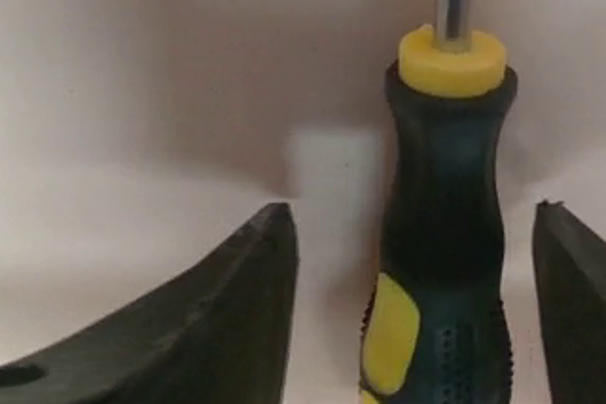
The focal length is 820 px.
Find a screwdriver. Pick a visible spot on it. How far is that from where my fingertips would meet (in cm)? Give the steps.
Where the fingertips would meet: at (418, 223), depth ≈ 14.9 cm
Screwdriver: at (438, 349), depth ≈ 14.2 cm
Forward = object depth - fingertip depth = 14.2 - 14.9 = -0.7 cm
Right of the fingertips ≈ 0.4 cm
Down from the fingertips ≈ 2.1 cm
Total distance = √(forward² + right² + down²) = √((-0.7)² + 0.4² + 2.1²) = 2.2 cm
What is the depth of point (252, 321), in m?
0.107
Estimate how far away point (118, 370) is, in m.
0.075
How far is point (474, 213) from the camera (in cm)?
13.6
